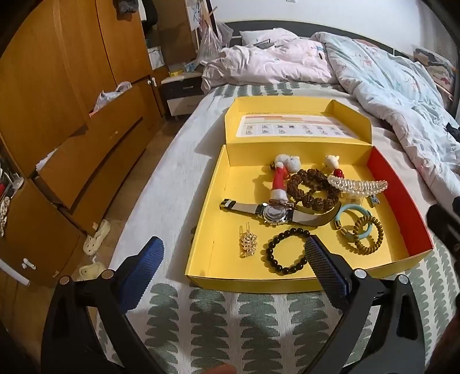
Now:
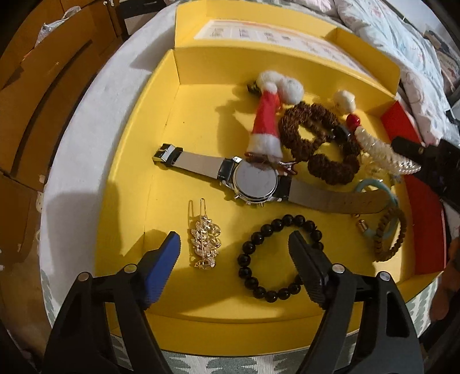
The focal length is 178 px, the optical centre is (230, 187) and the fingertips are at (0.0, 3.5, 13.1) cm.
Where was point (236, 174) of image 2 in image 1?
[264, 211]
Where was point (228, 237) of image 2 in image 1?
[260, 241]
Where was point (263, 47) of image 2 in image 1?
[276, 140]
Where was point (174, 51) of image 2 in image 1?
[226, 145]
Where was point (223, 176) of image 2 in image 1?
[258, 212]
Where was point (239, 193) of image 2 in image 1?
[266, 220]
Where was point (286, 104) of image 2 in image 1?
[291, 172]
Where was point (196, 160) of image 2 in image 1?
[243, 206]
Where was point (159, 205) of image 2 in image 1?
[223, 229]
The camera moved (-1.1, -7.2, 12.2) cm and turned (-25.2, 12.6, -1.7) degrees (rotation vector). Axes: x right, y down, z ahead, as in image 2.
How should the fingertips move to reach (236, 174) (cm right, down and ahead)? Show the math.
Same point in image 1: (264, 211)
Lens distortion: small
Corrected for the turn = (264, 211) rotated by (25.2, -12.6, 1.7) degrees = (225, 131)
Disparity in y = 131 - 174 = -43 px
Pixels from centre = 131 - 187 = -56 px
Depth = (focal length * move down - pixels from centre * move ahead) / disparity = (178 * (-7.2) - (-56) * 12.2) / (-43) = (-1281.6 - (-683.2)) / (-43) = -598.4 / (-43) = 13.9 cm
Right of the camera = (x - centre x) * depth / focal length = (236 - 230) * 13.9 / 178 = 0.5 cm
Down from the camera = (y - centre y) * depth / focal length = (174 - 187) * 13.9 / 178 = -1.0 cm
Offset = (right, down, depth) - fingertips = (0.5, -1.0, 13.9) - (0.0, 3.5, 13.1) = (0.5, -4.5, 0.8) cm
Is that point where the fingertips would close? no
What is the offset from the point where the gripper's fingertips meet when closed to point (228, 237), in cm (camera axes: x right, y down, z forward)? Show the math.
Same point in image 1: (260, 241)
Lens distortion: small
Corrected for the turn = (260, 241) rotated by (25.2, -12.6, 1.7) degrees = (219, 161)
Disparity in y = 161 - 237 = -76 px
Pixels from centre = 161 - 187 = -26 px
Depth = (focal length * move down - pixels from centre * move ahead) / disparity = (178 * (-7.2) - (-26) * 12.2) / (-76) = (-1281.6 - (-317.2)) / (-76) = -964.4 / (-76) = 12.7 cm
Right of the camera = (x - centre x) * depth / focal length = (228 - 230) * 12.7 / 178 = -0.1 cm
Down from the camera = (y - centre y) * depth / focal length = (237 - 187) * 12.7 / 178 = 3.6 cm
Offset = (right, down, depth) - fingertips = (-0.1, 3.6, 12.7) - (0.0, 3.5, 13.1) = (-0.1, 0.1, -0.4) cm
Is that point where the fingertips would close? yes
